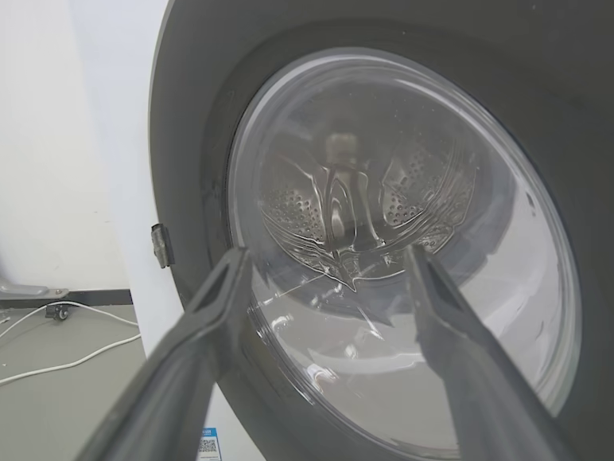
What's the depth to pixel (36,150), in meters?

1.017 meters or so.

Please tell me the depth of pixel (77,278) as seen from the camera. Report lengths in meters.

It's about 1.164 meters away.

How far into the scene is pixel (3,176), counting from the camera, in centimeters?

Roughly 104.2 centimeters.

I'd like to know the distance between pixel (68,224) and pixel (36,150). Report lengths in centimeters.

Estimated: 20.4 centimeters.

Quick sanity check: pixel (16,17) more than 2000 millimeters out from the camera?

No

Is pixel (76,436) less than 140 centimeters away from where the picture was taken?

Yes

